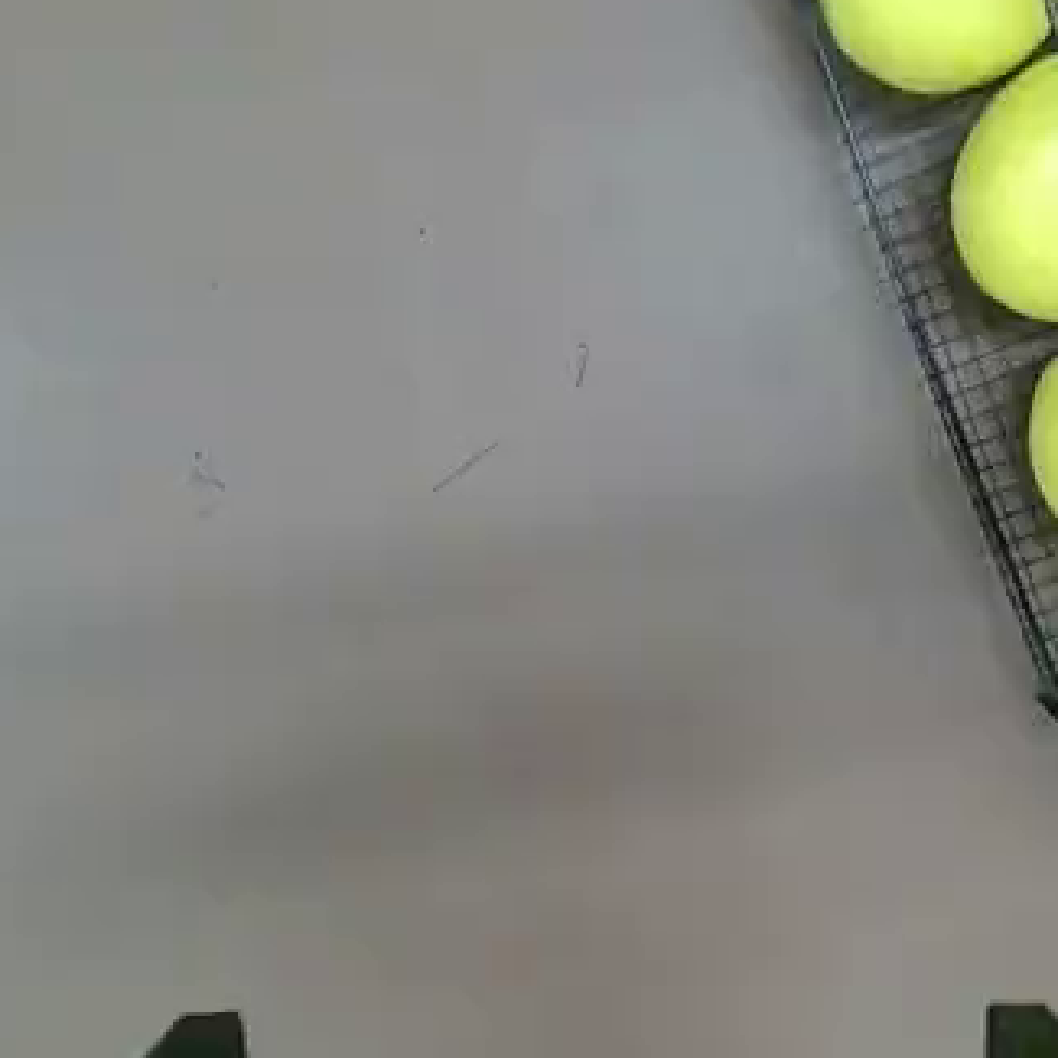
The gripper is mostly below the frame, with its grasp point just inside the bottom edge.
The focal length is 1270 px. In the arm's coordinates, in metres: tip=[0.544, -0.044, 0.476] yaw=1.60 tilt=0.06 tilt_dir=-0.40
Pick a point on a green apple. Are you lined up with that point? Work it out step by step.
Green apple: pixel (1036, 236)
Spot straight below the gripper: (706, 527)
Error right in the image ≈ 0.132 m
Error up in the image ≈ 0.127 m
Image right, in the arm's axes = (cos(yaw), sin(yaw)) = (cos(1.60), sin(1.60)) = (-0.029, 1.000)
Image up, in the arm's axes = (-sin(yaw), cos(yaw)) = (-1.000, -0.029)
Move = error right × image right + error up × image up = 0.132 × (-0.029, 1.000) + 0.127 × (-1.000, -0.029) = (-0.131, 0.128) m
Goal = tip + move = (0.544, -0.044) + (-0.131, 0.128) = (0.413, 0.084) m
Length of the move = √((-0.131)² + 0.128²) = 0.183 m
Lined up (within 0.02 m)? 0.183 ≥ 0.02, so no
